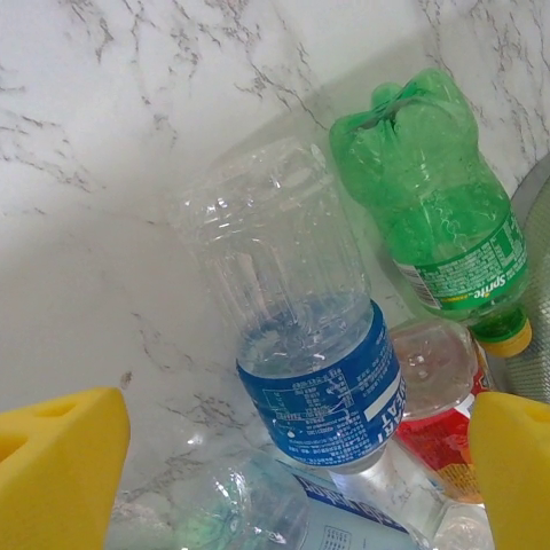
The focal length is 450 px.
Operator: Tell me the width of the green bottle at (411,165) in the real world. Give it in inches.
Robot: 2.2 inches
